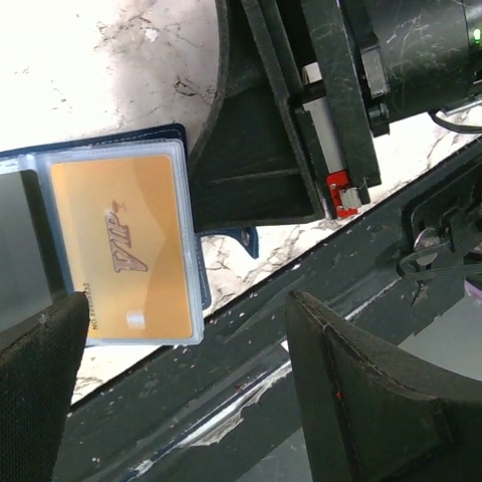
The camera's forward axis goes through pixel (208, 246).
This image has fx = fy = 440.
In millimeters, what are the coordinates of the gold card in a camera-aligned frame (x right, y down, z forward) whose origin is the gripper's fingertip point?
-34, -6, 49
